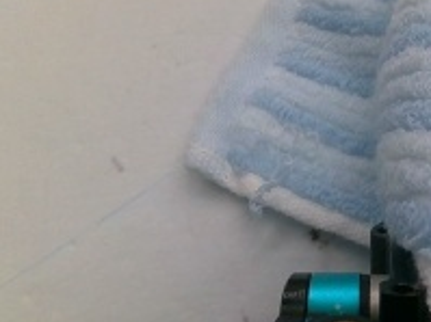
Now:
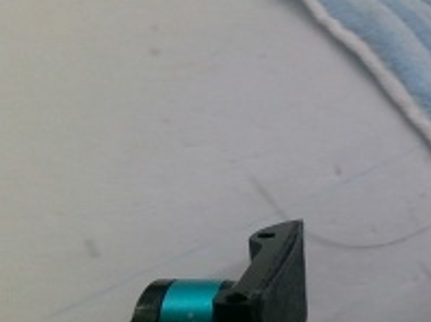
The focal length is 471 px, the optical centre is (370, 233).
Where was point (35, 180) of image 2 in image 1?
[55, 116]
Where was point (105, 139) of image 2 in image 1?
[104, 71]
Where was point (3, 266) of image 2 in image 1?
[49, 190]
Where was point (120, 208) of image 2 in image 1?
[134, 128]
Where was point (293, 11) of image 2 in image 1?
out of view
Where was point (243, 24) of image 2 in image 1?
out of view
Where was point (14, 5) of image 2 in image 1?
out of view
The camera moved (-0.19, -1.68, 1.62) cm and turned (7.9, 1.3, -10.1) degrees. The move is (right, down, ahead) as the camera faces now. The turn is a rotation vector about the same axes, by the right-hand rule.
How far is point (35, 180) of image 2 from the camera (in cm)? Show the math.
Match in image 1: (55, 116)
Lens distortion: small
Corrected for the turn = (55, 116) rotated by (-7.9, -1.3, 10.1) degrees = (69, 129)
Shift in y = 129 − 180 = -51 px
Pixels from centre = 129 − 233 = -104 px
Depth = (focal length × move down − pixels from centre × move ahead) ÷ shift = (471 × (-1.68) − (-104) × 1.62) ÷ (-51) = (-791.28 − (-168.48)) ÷ (-51) = -622.8 ÷ (-51) = 12.2 cm
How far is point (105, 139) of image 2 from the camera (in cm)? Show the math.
Match in image 1: (104, 71)
Lens distortion: small
Corrected for the turn = (104, 71) rotated by (-7.9, -1.3, 10.1) degrees = (128, 96)
Shift in y = 96 − 139 = -43 px
Pixels from centre = 96 − 233 = -137 px
Depth = (focal length × move down − pixels from centre × move ahead) ÷ shift = (471 × (-1.68) − (-137) × 1.62) ÷ (-43) = (-791.28 − (-221.94)) ÷ (-43) = -569.34 ÷ (-43) = 13.2 cm
